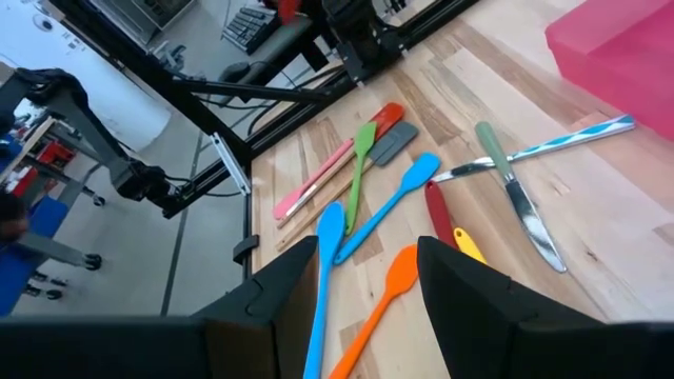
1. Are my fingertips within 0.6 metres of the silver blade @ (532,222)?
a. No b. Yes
b
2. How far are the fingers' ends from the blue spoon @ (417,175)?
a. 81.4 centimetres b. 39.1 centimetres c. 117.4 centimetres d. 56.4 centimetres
b
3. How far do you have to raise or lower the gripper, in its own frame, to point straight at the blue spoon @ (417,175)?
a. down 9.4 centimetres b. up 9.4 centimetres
a
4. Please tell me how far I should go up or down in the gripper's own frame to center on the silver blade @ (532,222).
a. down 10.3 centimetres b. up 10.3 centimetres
a
